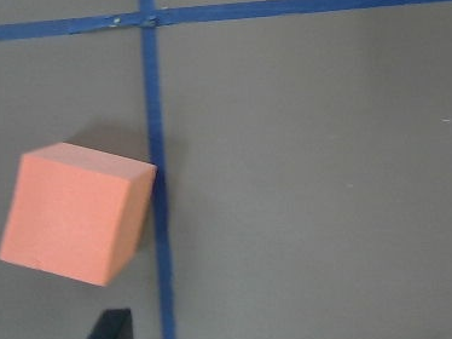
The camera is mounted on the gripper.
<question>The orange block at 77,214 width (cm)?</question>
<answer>7.9cm.</answer>
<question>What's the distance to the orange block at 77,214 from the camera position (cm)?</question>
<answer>29.9cm.</answer>
